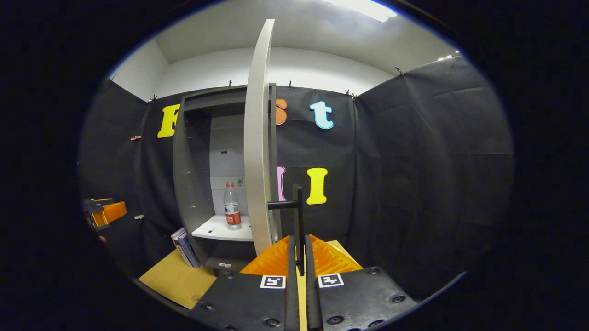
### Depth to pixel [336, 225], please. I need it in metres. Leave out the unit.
1.147

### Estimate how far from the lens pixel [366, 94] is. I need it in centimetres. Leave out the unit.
91.4

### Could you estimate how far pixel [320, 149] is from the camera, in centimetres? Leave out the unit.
107.4

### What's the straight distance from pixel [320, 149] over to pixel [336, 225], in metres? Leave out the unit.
0.749

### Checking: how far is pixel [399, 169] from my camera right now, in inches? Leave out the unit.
27.8

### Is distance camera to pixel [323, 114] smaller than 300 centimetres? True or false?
True

